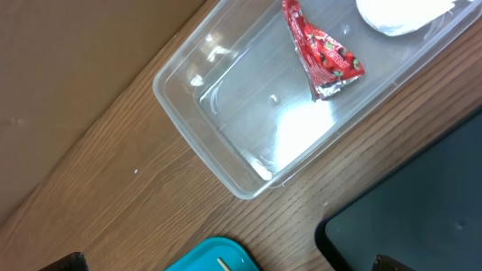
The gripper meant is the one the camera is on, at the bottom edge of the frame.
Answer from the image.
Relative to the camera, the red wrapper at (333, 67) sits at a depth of 35.9 cm.
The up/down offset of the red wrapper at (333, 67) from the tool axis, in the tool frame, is 2.8 cm up.
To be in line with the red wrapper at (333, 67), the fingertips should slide 12.8 cm to the right.
